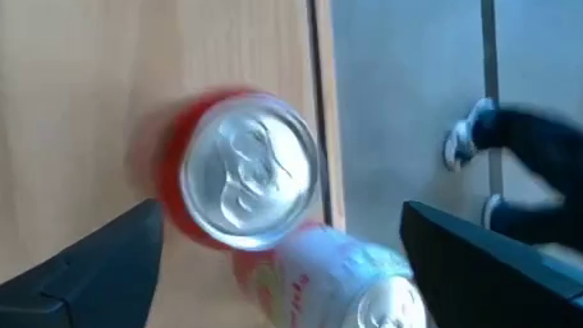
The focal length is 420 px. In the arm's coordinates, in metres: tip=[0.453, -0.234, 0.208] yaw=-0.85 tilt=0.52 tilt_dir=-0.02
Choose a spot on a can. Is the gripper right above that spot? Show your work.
Can: at (238, 166)
Going straight down, the gripper lands at: (208, 190)
Gap right in the image ≈ 0.013 m
Gap up in the image ≈ 0.011 m
Image right, in the arm's axes = (cos(yaw), sin(yaw)) = (cos(-0.85), sin(-0.85)) = (0.660, -0.751)
Image up, in the arm's axes = (-sin(yaw), cos(yaw)) = (0.751, 0.660)
Move = gap right × image right + gap up × image up = 0.013 × (0.660, -0.751) + 0.011 × (0.751, 0.660) = (0.017, -0.003) m
New position = tip + move = (0.453, -0.234) + (0.017, -0.003) = (0.470, -0.237) m
Distance to move = √(0.017² + (-0.003)²) = 0.017 m
Lined up (within 0.02 m)? 0.017 < 0.02, so yes
